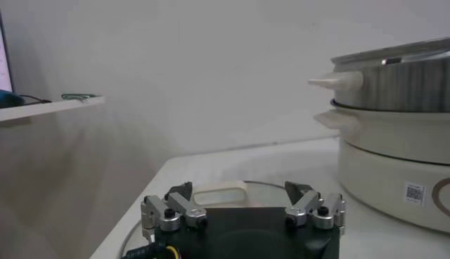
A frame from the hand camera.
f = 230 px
1. Looking at this picture, how long is the cream handle at <339, 81> (inches)? Reply in plain English.
Best guess, 3.0 inches.
2. Work out how far the cream handle at <339, 81> is from the camera's viewpoint. Give it in inches. Reply in plain English.
12.0 inches.
